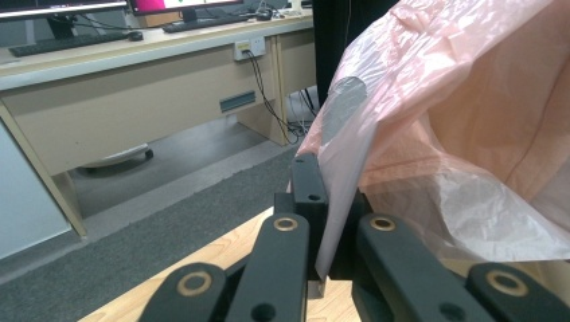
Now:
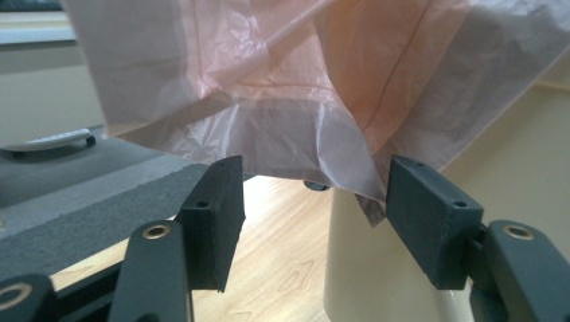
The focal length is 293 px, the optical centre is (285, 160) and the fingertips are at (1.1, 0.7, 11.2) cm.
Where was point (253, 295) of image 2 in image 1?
[326, 301]
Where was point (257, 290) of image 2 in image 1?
[329, 296]
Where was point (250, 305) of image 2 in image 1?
[325, 310]
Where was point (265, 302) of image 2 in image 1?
[339, 307]
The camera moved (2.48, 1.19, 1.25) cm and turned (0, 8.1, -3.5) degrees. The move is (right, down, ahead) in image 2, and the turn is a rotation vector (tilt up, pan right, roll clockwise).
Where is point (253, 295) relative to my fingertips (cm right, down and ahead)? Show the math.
In image 1: (326, 301)
Lens distortion: small
With the camera's turn undone = (326, 301) rotated by (0, -8.1, 3.5) degrees = (276, 301)
Shift in x = 276 − 253 = 23 px
Pixels from centre = 276 − 285 = -9 px
Depth = (focal length × move right − pixels from centre × move ahead) ÷ shift = (293 × 2.48 − (-9) × 1.25) ÷ 23 = (726.64 − (-11.25)) ÷ 23 = 737.89 ÷ 23 = 32.1 cm
Right of the camera ≈ -3.5 cm
Down from the camera ≈ 15.0 cm
From the fingertips = (right, down, depth) − fingertips = (-3.5, 15.0, 32.1) − (1.1, 0.7, 11.2) = (-4.6, 14.3, 20.9) cm
Between the fingers? no
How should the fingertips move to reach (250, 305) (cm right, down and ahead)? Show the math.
In image 1: (325, 310)
Lens distortion: small
With the camera's turn undone = (325, 310) rotated by (0, -8.1, 3.5) degrees = (274, 310)
Shift in x = 274 − 250 = 24 px
Pixels from centre = 274 − 285 = -11 px
Depth = (focal length × move right − pixels from centre × move ahead) ÷ shift = (293 × 2.48 − (-11) × 1.25) ÷ 24 = (726.64 − (-13.75)) ÷ 24 = 740.39 ÷ 24 = 30.8 cm
Right of the camera ≈ -3.7 cm
Down from the camera ≈ 15.4 cm
From the fingertips = (right, down, depth) − fingertips = (-3.7, 15.4, 30.8) − (1.1, 0.7, 11.2) = (-4.8, 14.7, 19.6) cm
Between the fingers? no
